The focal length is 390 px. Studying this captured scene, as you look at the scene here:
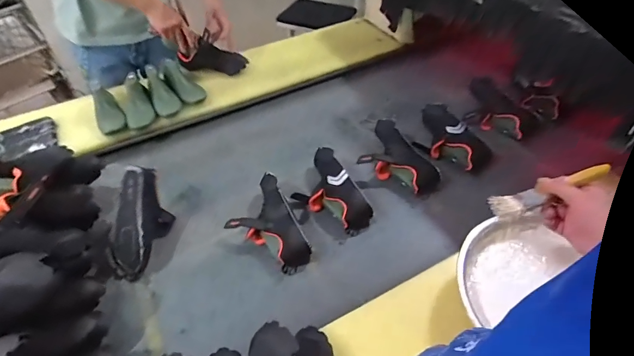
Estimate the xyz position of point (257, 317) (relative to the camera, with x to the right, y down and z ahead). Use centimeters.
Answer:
(-12.2, 28.5, 80.1)

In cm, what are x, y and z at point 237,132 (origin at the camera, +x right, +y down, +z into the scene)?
(-24.2, -13.8, 118.5)

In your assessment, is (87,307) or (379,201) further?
(379,201)

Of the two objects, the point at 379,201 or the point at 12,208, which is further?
the point at 379,201

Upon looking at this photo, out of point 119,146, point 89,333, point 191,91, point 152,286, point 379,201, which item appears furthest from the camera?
point 191,91

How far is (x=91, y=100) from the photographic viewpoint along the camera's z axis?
3.926ft

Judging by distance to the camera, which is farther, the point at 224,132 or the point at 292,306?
the point at 224,132

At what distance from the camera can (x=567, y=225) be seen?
21.52 inches

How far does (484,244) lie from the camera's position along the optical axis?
29.94 inches

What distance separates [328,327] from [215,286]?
0.847 feet

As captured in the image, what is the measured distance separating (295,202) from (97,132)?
62.9cm

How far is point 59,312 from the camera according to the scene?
0.697 m

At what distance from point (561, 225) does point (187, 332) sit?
0.687 metres

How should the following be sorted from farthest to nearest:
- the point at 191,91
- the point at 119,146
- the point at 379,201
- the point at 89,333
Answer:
the point at 191,91 → the point at 119,146 → the point at 379,201 → the point at 89,333

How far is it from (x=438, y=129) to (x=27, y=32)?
2.476 metres

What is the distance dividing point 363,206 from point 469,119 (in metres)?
0.466

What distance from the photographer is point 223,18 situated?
4.816 ft

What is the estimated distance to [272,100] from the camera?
124.9 cm

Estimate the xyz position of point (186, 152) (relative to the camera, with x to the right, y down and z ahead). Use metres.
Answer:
(-0.391, -0.077, 1.165)

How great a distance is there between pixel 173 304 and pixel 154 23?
0.896 metres

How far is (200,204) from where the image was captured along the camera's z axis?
1.018 meters

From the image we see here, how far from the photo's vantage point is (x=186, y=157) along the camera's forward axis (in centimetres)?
116.4

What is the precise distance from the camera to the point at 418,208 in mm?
981
